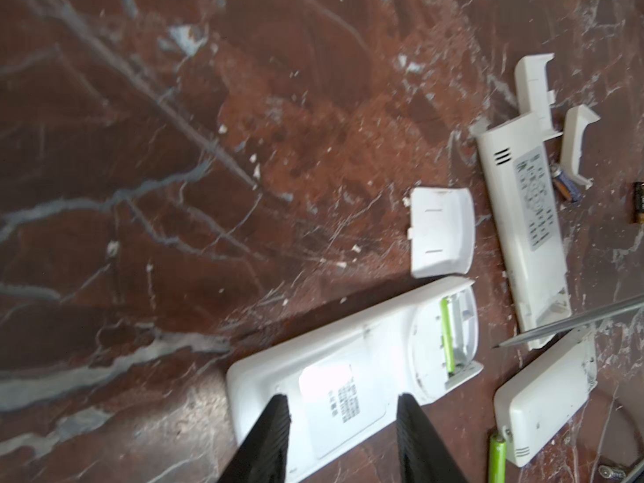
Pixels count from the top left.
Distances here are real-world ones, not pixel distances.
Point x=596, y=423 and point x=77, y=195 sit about 44.4 cm from each other.
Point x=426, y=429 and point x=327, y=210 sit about 9.7 cm from each other.
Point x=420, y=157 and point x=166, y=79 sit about 12.8 cm from each other.
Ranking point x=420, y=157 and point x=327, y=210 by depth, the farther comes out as point x=420, y=157.
